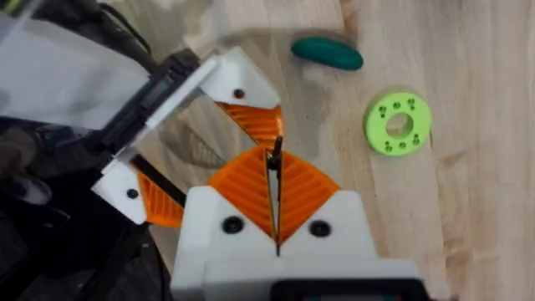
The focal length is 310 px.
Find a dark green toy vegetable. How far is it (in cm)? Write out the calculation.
Position in the image: (328, 52)
Endpoints: (291, 42), (363, 60)
Apparent size = √((363 − 291)² + (60 − 42)²) = 74 px
True size ≈ 9.1 cm
Distance from the camera = focal length × true size ÷ apparent size = 310 × 9.1 ÷ 74 = 38.1 cm
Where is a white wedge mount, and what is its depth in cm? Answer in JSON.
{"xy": [239, 84], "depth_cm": 23.0}
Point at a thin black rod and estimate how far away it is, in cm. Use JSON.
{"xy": [275, 159], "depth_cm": 18.2}
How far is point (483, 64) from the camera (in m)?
0.408
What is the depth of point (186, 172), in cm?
45.0
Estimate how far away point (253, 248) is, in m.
0.127
